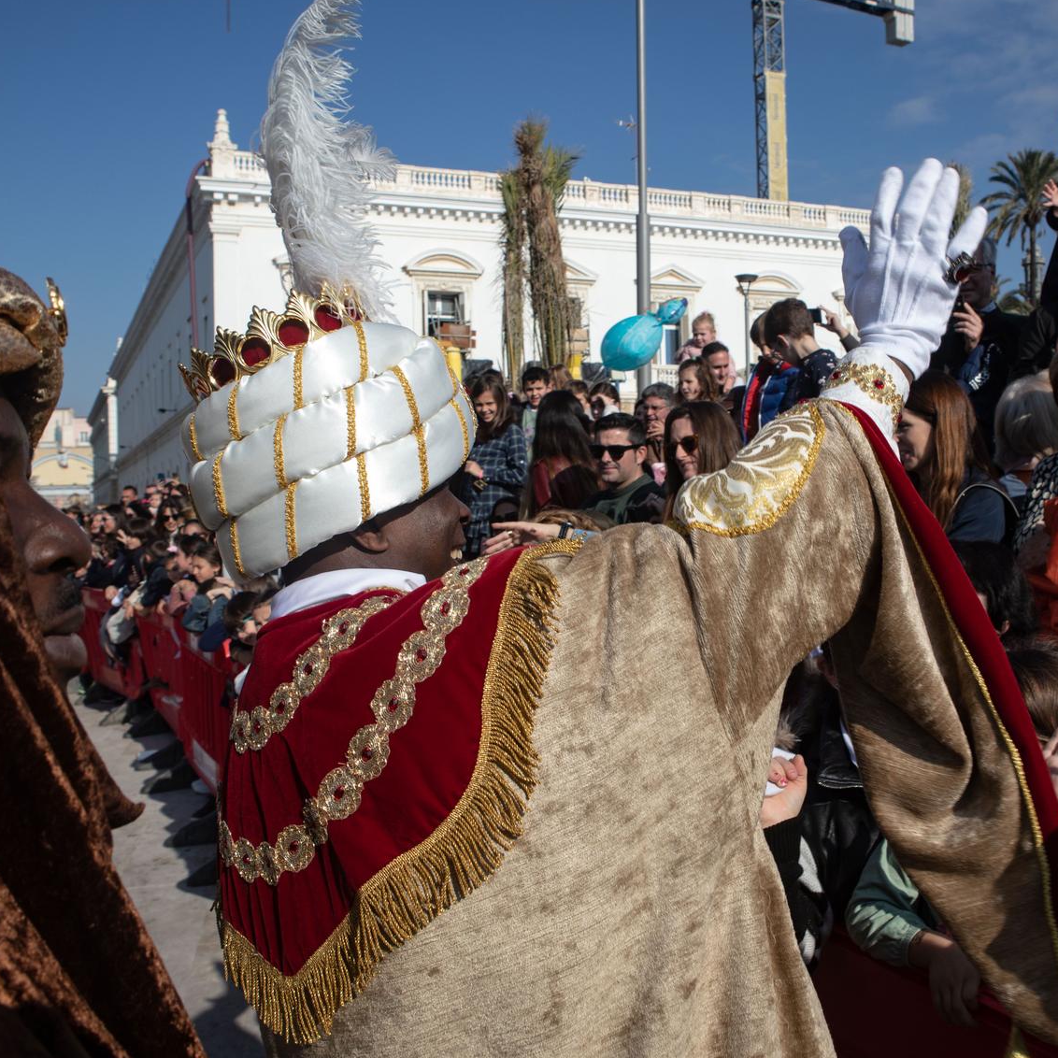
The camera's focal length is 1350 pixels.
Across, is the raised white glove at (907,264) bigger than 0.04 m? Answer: yes
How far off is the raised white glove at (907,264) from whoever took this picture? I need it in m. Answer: roughly 1.22 m
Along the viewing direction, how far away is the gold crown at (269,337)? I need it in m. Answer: roughly 1.26 m
